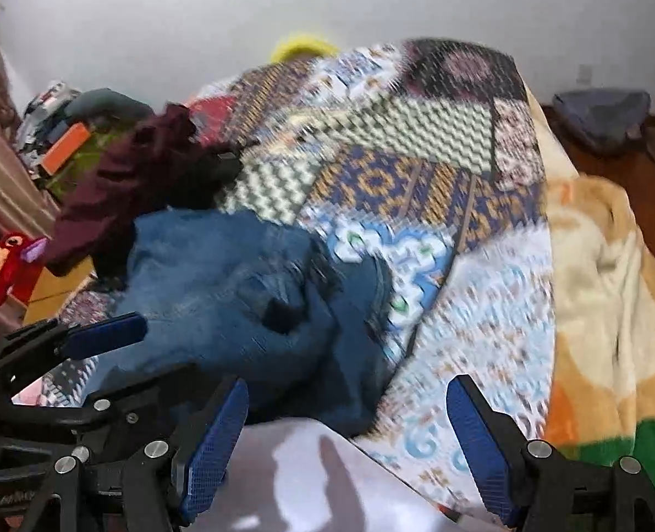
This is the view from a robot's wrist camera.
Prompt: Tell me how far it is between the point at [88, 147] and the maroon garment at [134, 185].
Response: ~55.3 in

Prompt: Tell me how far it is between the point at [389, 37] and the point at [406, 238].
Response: ~48.5 in

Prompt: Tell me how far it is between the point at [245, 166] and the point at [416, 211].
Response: ~9.8 in

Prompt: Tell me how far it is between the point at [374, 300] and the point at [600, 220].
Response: ~9.2 in

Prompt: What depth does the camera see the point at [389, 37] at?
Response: ~45.4 in

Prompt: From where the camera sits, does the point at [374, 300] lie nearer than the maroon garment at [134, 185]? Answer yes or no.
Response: Yes

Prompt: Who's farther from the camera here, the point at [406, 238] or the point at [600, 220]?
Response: The point at [406, 238]

